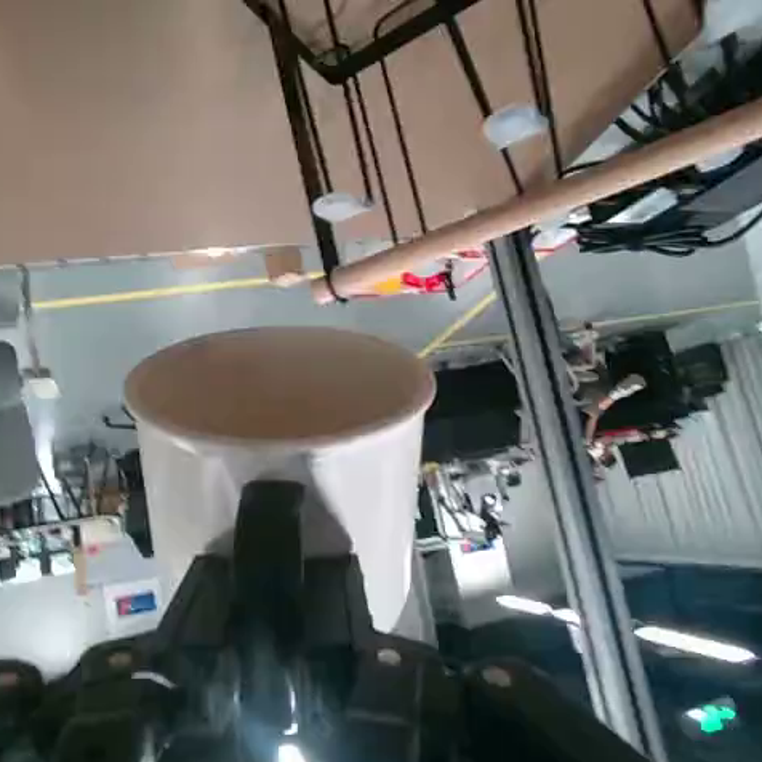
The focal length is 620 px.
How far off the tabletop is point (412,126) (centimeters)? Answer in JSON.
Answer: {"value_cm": 0.0}
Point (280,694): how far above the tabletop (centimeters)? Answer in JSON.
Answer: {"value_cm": 32.1}
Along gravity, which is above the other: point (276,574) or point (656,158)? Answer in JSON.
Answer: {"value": "point (276,574)"}
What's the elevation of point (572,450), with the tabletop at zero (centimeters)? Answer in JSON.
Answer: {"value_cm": 26.6}
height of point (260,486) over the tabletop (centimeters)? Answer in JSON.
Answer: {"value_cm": 28.2}
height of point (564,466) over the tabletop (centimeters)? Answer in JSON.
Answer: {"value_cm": 28.1}
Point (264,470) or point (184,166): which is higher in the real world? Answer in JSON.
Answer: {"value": "point (264,470)"}
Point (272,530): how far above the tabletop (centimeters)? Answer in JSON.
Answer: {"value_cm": 29.2}
